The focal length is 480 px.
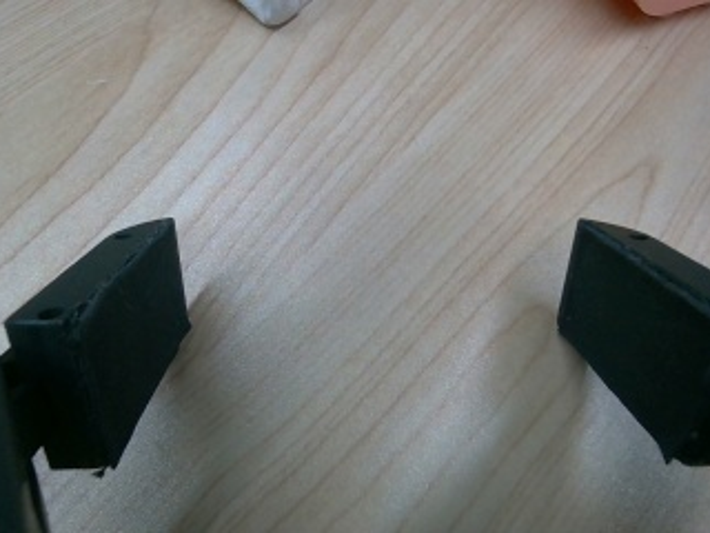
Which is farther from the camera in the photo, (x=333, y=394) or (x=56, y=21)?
(x=56, y=21)

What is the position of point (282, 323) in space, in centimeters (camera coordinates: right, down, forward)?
(-1.5, 1.2, 10.1)

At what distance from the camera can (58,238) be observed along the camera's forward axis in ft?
0.35

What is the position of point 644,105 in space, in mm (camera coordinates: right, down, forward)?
(76, -42, 128)

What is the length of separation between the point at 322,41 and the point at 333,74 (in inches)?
0.49

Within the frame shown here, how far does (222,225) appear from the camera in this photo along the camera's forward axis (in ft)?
0.36

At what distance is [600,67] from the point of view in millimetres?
133

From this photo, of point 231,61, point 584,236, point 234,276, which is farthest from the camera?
point 231,61

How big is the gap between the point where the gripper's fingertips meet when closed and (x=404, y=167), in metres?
0.02

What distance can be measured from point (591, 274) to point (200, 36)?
11.7cm

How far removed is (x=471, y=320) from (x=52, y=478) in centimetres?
8.5

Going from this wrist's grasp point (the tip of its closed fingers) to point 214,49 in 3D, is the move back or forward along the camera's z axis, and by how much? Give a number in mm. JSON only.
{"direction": "forward", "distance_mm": 22}

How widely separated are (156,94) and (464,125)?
0.08 m

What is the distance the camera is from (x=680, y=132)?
0.12 meters

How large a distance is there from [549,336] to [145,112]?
0.11m

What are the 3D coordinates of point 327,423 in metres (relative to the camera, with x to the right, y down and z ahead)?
(-0.005, 0.030, 0.093)

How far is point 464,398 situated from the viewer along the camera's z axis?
3.79 inches

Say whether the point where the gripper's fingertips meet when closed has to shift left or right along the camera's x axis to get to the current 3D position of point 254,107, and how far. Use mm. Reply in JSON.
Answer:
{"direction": "left", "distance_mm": 28}

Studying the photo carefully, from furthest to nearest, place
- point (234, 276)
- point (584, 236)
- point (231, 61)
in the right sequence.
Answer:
point (231, 61) → point (234, 276) → point (584, 236)

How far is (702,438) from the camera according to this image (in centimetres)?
6.0

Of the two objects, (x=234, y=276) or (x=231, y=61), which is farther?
(x=231, y=61)

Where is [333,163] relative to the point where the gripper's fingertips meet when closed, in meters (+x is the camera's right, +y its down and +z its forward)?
(-0.007, -0.020, 0.009)

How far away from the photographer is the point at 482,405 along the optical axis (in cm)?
9.6

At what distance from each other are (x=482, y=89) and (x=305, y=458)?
0.330 feet

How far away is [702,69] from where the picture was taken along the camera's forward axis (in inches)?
5.26

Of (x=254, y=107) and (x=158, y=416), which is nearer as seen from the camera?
(x=158, y=416)

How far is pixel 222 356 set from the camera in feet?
0.32
